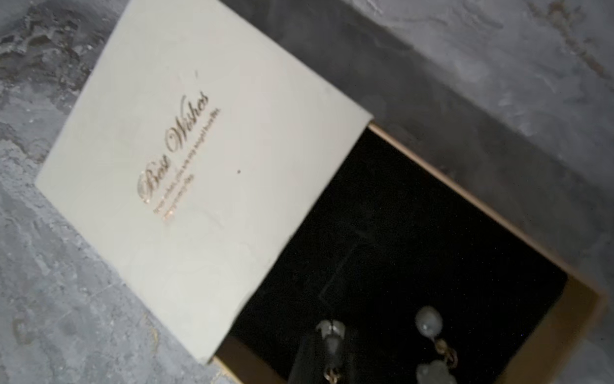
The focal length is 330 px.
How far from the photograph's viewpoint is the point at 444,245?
104 millimetres

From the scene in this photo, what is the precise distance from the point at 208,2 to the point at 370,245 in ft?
0.296

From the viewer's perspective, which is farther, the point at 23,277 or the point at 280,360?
the point at 23,277

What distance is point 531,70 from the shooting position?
0.108 meters

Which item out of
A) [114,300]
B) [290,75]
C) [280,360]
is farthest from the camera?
[114,300]

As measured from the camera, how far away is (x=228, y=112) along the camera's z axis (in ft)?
0.343

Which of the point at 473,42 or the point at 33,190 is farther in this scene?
the point at 33,190

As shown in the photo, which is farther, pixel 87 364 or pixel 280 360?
pixel 87 364

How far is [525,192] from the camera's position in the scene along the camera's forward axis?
0.111 m

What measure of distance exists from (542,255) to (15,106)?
0.242 metres

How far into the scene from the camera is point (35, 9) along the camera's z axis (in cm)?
17.4

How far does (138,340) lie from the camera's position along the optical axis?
167mm

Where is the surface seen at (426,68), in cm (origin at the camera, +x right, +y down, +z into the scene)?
(4.5, -4.4, 11.8)

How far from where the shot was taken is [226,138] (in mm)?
105

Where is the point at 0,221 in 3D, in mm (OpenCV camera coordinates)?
(-159, 13, 189)

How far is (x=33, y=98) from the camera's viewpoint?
0.178 meters

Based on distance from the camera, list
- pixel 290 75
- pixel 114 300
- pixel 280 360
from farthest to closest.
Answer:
pixel 114 300 → pixel 280 360 → pixel 290 75

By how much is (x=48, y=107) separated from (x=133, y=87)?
9.3 cm

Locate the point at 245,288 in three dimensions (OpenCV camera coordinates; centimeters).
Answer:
(-1.8, 2.7, 10.7)

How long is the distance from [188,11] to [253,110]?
0.039 metres

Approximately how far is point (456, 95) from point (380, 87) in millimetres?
29

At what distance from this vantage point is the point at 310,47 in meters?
0.131
